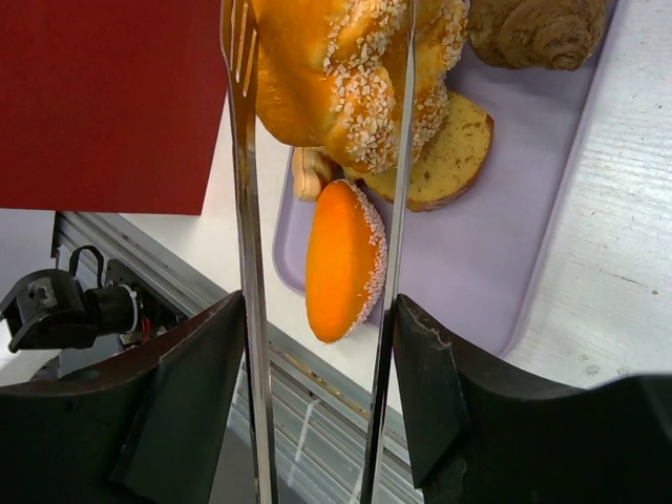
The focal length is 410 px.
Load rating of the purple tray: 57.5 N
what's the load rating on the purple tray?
The purple tray is rated for 57.5 N.

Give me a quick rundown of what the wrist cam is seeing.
A two-fingered gripper is over a pale purple tray holding several bread-like items, including a shiny golden one with white bits on top, a cut slice and an orange piece. The tray is on a light surface next to metal rails. There's a flat red panel in the upper left and a black device on the left side.

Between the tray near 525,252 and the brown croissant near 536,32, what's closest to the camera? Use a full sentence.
Of the tray near 525,252 and the brown croissant near 536,32, the camera is closer to the brown croissant.

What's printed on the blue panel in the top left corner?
That panel is red, with no visible print.

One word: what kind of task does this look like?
Picking

